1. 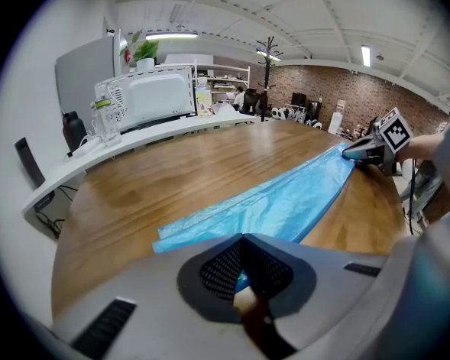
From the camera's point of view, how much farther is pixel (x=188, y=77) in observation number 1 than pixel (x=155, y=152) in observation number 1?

0.149 metres.

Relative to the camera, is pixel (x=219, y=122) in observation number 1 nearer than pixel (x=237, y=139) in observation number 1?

No.

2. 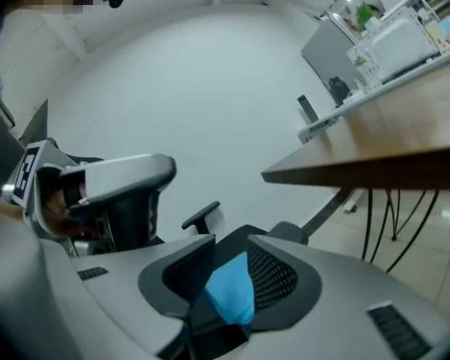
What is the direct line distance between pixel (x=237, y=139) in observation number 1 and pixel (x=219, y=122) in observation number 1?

0.155 metres.

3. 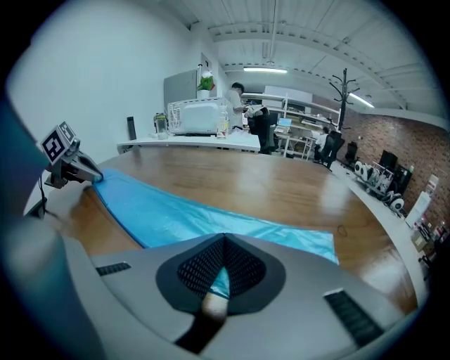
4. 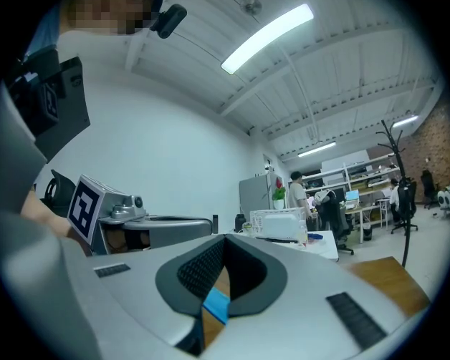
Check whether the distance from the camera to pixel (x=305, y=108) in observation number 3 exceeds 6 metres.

No.

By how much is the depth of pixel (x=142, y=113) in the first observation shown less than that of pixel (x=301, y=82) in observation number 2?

0.383 metres.

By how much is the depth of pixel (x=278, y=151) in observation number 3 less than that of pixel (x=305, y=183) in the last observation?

0.492 metres.

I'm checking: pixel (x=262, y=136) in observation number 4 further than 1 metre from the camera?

Yes.

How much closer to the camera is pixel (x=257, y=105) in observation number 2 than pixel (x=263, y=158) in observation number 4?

1.337 metres.

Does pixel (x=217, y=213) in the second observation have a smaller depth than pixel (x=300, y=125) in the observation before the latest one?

Yes.

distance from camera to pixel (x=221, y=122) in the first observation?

0.434 metres.

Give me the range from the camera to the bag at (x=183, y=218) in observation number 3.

0.136 metres.

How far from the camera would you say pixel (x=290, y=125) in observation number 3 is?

2.161 metres.

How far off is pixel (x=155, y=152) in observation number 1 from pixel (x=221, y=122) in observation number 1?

0.278 metres.

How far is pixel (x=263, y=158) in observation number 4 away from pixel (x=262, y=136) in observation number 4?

0.647 metres.

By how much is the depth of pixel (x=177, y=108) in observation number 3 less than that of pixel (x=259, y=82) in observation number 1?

3.140 metres.

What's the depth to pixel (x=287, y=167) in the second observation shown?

0.177 metres.

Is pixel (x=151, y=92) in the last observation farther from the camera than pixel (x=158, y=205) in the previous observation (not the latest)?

Yes.

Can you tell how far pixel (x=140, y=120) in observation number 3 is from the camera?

0.867 metres.

